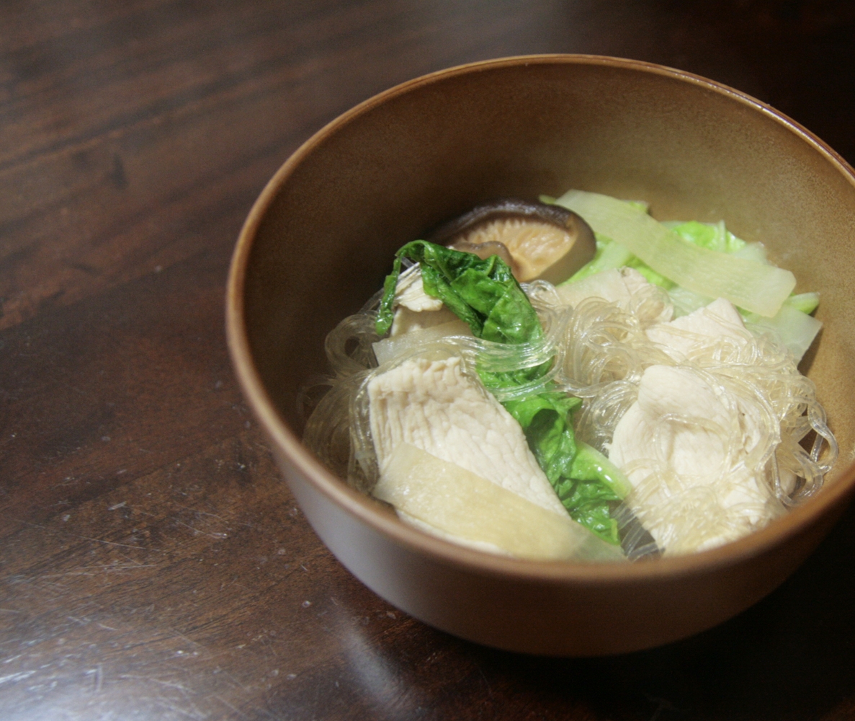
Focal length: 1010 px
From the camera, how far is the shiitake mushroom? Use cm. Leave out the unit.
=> 25.3
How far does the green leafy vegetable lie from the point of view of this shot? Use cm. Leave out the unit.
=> 21.4
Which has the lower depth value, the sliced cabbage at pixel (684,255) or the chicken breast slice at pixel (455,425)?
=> chicken breast slice
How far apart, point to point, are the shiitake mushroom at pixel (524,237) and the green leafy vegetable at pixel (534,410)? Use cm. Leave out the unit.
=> 5.7
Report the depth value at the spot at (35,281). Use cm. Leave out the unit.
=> 26.7
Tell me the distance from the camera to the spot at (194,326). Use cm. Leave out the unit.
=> 25.7
